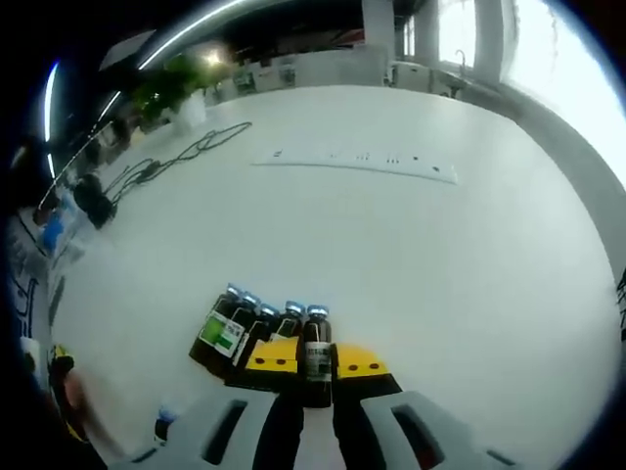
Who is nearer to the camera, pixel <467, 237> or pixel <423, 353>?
Pixel <423, 353>
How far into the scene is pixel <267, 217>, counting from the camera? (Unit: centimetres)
About 21.1 centimetres
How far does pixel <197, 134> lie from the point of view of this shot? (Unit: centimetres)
About 47.0 centimetres
